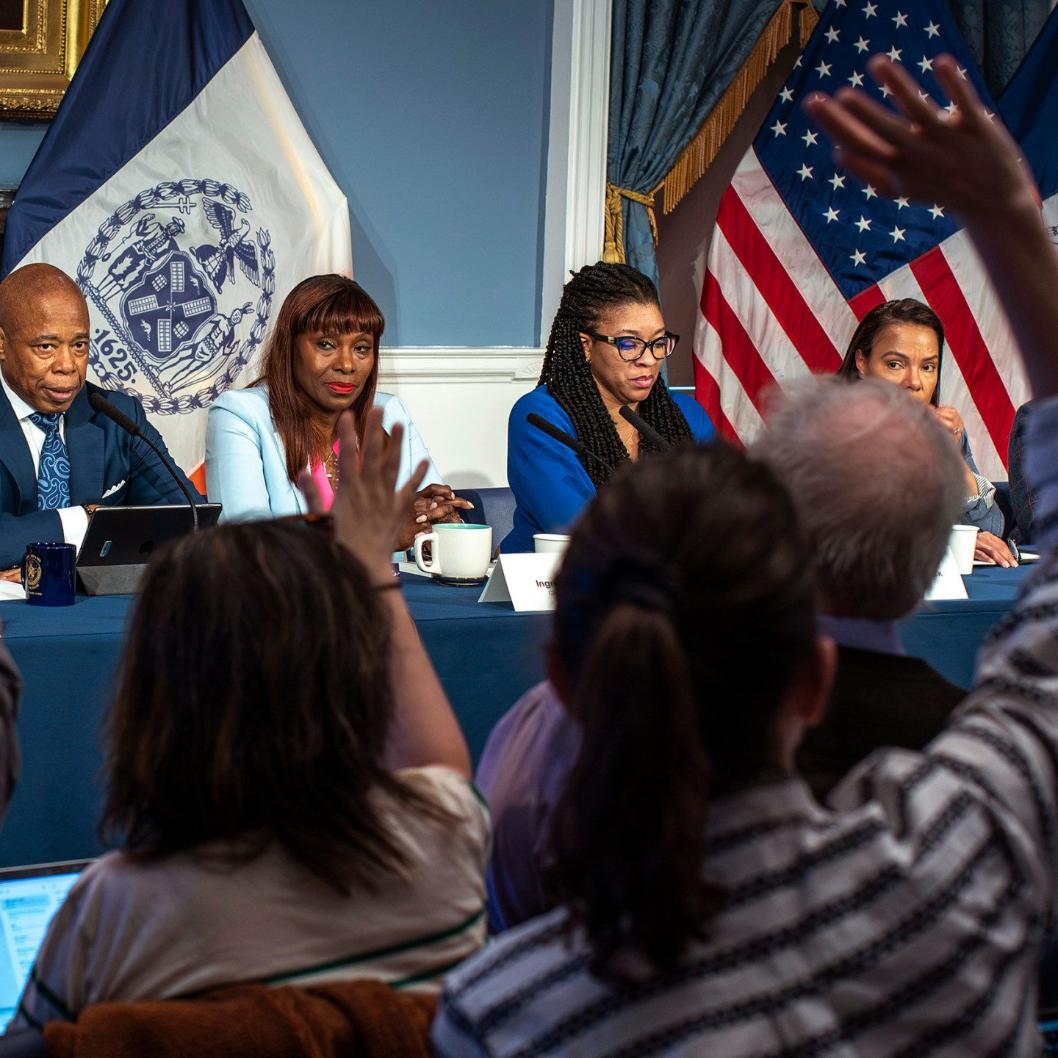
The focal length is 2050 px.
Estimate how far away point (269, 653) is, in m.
1.801
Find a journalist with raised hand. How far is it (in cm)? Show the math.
Position in the image: (758, 674)
Endpoints: (675, 1051), (1028, 178)
Span in the image = sqrt((1028 - 675)**2 + (1051 - 178)**2) = 942 px
Real span ~ 70.6 cm
Depth = focal length * real span / span in the image = 2050 * 70.6 / 942 = 153.6 cm
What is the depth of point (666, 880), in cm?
148.3
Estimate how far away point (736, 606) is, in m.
1.520
